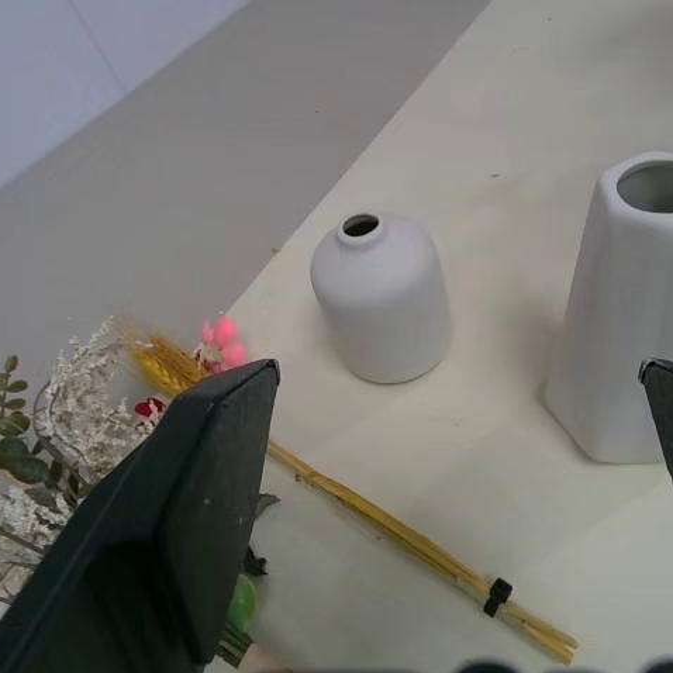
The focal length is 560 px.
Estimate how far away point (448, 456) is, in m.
0.314
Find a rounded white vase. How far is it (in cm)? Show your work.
Location: (379, 287)
Opposite edges: (325, 314), (442, 280)
Size in pixels = sqrt((442 - 325)^2 + (314 - 280)^2) = 122 px
Real size: about 6.8 cm
Depth = focal length * real size / size in pixels = 560 * 6.8 / 122 = 31.2 cm
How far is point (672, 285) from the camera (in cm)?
19.9
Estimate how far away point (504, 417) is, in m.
0.321
